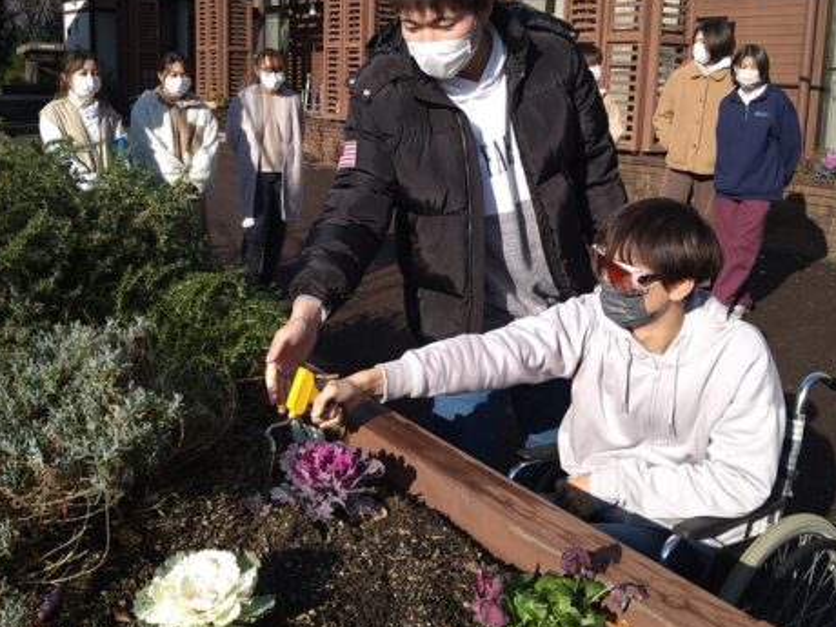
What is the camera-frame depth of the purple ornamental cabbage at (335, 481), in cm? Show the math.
Edges: (270, 490), (378, 490)
Real size across the line of sight ≈ 24.3 cm
Size in the image = 378 − 270 = 108 px
Focal length ≈ 940 px
Distance from the camera = focal length × real size ÷ size in the image = 940 × 24.3 ÷ 108 = 211.5 cm
